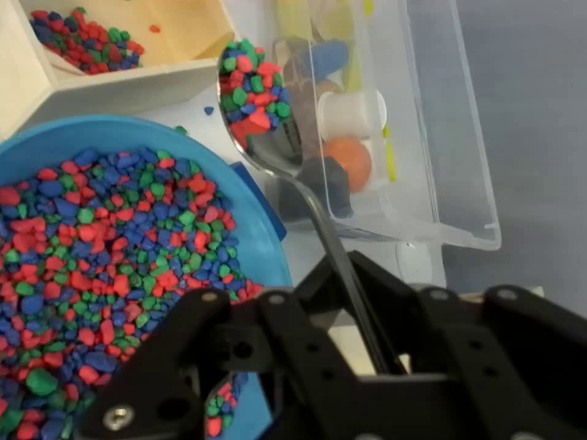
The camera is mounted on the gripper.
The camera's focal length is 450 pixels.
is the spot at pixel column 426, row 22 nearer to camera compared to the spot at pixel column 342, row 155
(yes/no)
no
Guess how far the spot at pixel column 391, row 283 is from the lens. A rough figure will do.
14 centimetres
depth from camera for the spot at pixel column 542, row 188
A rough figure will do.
62 centimetres
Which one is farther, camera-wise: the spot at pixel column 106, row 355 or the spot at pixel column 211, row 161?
the spot at pixel column 211, row 161
